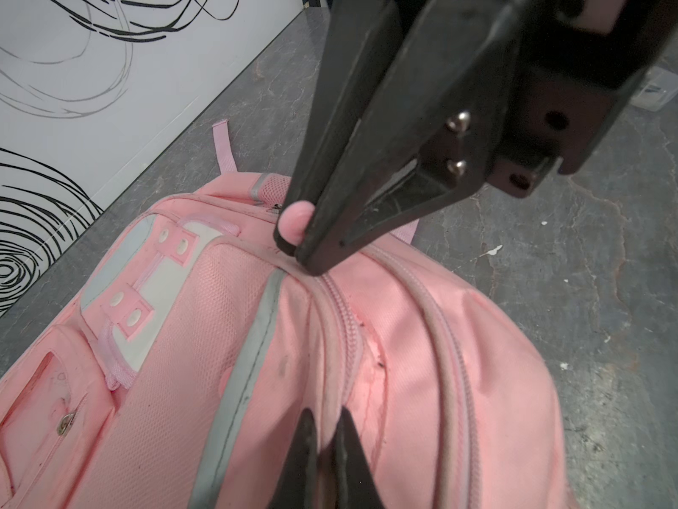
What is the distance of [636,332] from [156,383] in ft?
1.12

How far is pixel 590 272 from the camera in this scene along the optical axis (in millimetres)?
256

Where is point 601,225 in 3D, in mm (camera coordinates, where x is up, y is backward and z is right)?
(25, -275, 242)

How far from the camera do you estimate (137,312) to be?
8.35 inches

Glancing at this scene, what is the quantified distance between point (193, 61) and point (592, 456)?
0.71 metres

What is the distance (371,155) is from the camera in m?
0.08

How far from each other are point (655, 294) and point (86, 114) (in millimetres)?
695

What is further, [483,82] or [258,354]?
[258,354]

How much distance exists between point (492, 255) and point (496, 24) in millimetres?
248

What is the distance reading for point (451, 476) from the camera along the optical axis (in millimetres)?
86

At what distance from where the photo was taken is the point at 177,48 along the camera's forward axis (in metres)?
0.48

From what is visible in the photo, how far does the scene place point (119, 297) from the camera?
0.23m

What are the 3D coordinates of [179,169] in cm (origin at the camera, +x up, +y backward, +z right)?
(12.6, -44.4, -25.5)

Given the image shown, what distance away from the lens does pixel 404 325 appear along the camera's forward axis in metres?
0.11

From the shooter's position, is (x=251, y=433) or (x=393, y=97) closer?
(x=393, y=97)

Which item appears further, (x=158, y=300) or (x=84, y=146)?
(x=84, y=146)

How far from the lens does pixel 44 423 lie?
214 mm

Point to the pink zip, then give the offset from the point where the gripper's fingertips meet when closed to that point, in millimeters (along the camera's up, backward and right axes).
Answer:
(345,325), offset (29, -6, 7)
